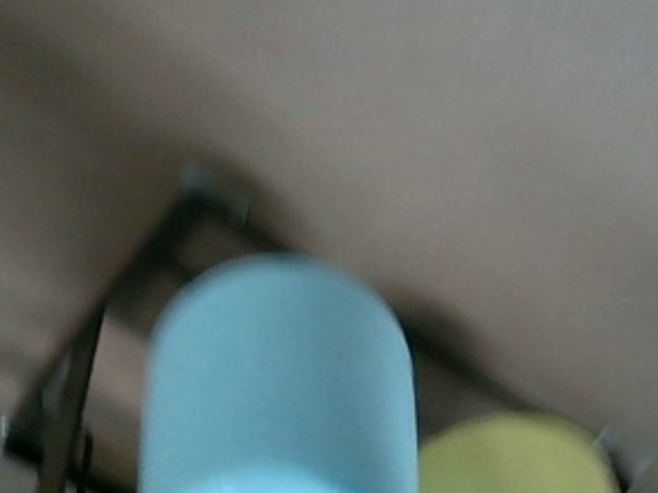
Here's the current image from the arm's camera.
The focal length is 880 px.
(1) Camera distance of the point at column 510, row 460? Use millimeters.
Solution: about 258 mm
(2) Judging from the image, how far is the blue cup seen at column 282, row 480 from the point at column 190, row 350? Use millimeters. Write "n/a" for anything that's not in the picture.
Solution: about 58 mm
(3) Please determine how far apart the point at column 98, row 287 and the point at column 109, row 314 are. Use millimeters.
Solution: about 11 mm
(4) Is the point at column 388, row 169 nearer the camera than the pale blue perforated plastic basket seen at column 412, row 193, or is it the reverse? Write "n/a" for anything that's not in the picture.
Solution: n/a
